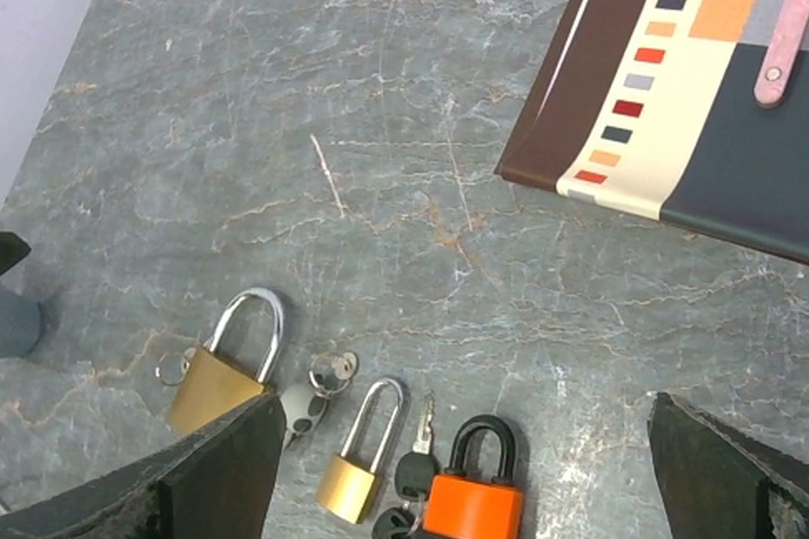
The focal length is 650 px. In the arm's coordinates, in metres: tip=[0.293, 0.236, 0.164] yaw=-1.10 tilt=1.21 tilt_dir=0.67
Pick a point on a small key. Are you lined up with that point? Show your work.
Small key: pixel (395, 519)
Where the gripper would land if lowered vertically: (635, 459)
Offset right in the image ~ -0.121 m
Offset up in the image ~ -0.024 m
Image right, in the arm's axes = (cos(yaw), sin(yaw)) = (cos(-1.10), sin(-1.10)) = (0.454, -0.891)
Image up, in the arm's axes = (-sin(yaw), cos(yaw)) = (0.891, 0.454)
Move = offset right * image right + offset up * image up = -0.121 * (0.454, -0.891) + (-0.024) * (0.891, 0.454) = (-0.076, 0.097) m
Target = tip + move = (0.293, 0.236) + (-0.076, 0.097) = (0.217, 0.333) m
Length of the move = sqrt((-0.076)**2 + 0.097**2) = 0.123 m
Lined up (within 0.02 m)? 0.123 >= 0.02, so no
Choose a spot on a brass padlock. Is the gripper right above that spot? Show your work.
Brass padlock: pixel (217, 386)
Where the gripper would land if lowered vertically: (635, 459)
Offset right in the image ~ -0.239 m
Offset up in the image ~ 0.052 m
Image right, in the arm's axes = (cos(yaw), sin(yaw)) = (cos(-1.10), sin(-1.10)) = (0.454, -0.891)
Image up, in the arm's axes = (-sin(yaw), cos(yaw)) = (0.891, 0.454)
Move = offset right * image right + offset up * image up = -0.239 * (0.454, -0.891) + 0.052 * (0.891, 0.454) = (-0.062, 0.237) m
Target = tip + move = (0.293, 0.236) + (-0.062, 0.237) = (0.231, 0.473) m
Length of the move = sqrt((-0.062)**2 + 0.237**2) = 0.245 m
Lined up (within 0.02 m)? 0.245 >= 0.02, so no
